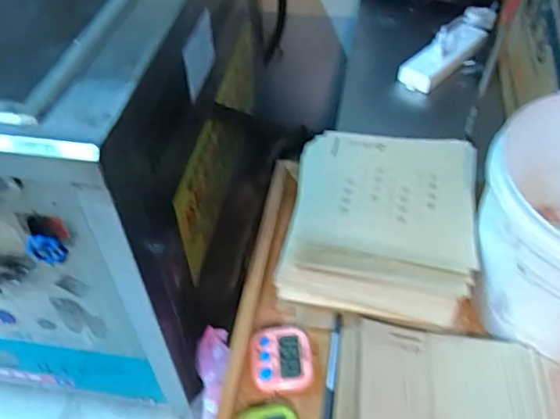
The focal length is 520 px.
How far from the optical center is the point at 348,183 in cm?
57.4

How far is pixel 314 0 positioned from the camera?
4.676 feet

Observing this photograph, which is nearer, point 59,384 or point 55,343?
point 55,343

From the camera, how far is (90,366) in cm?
109.0

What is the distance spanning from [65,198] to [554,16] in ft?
2.011

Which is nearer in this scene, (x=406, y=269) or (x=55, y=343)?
(x=406, y=269)

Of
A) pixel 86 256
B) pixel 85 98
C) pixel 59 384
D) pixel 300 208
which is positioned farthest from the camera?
pixel 59 384

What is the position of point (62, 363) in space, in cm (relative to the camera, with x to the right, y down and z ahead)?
(-46.2, 32.9, 111.2)

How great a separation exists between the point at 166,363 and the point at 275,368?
1.508ft

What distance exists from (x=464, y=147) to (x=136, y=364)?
0.765 metres

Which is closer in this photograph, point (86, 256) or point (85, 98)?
point (85, 98)

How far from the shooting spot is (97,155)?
1.925ft

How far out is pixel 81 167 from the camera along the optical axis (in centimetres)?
59.1

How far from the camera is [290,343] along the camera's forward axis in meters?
0.528

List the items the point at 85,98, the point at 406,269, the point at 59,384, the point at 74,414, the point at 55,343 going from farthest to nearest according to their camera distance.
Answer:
the point at 74,414
the point at 59,384
the point at 55,343
the point at 85,98
the point at 406,269

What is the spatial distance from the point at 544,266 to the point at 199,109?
25.58 inches

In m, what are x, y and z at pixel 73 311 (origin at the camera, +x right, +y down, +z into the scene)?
(-0.358, 0.177, 0.909)

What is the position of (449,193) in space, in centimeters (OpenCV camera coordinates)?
(18.0, -1.7, 55.7)

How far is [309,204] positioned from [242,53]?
0.750 m

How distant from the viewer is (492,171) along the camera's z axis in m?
0.487

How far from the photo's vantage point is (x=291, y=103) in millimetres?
1713

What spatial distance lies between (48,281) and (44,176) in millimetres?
288

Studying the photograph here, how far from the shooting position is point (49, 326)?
97.3cm
